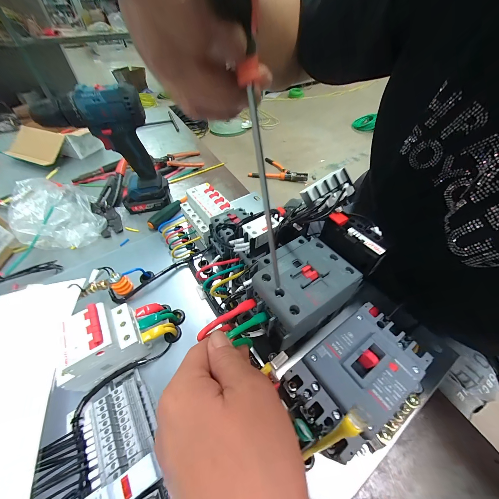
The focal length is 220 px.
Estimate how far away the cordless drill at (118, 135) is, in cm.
39.7
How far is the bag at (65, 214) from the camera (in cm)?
41.3
